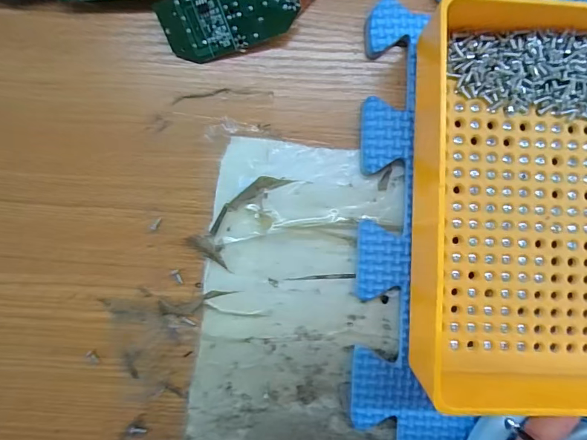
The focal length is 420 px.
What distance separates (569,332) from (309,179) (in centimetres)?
12.6

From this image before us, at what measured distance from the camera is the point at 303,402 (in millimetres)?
195

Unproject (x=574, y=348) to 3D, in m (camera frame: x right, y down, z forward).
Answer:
(0.117, 0.053, 0.177)

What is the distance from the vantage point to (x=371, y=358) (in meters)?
0.19

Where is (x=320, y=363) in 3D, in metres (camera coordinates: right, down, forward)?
(0.012, 0.063, 0.194)

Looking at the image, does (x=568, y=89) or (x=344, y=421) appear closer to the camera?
(x=568, y=89)

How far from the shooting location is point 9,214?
188mm

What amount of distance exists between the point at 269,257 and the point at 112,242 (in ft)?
0.23

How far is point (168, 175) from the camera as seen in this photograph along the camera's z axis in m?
0.19

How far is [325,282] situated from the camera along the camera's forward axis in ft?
0.63

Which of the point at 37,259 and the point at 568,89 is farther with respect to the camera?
the point at 37,259

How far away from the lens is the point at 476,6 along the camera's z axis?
0.466 ft

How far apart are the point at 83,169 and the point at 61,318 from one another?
0.216ft

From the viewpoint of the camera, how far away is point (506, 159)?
0.17m

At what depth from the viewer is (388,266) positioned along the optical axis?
18.3 cm

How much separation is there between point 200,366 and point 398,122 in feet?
0.45

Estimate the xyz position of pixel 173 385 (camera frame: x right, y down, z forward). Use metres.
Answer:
(-0.052, 0.072, 0.194)

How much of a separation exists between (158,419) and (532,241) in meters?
0.18

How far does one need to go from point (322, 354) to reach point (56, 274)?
12.2cm

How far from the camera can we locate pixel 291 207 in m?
0.19
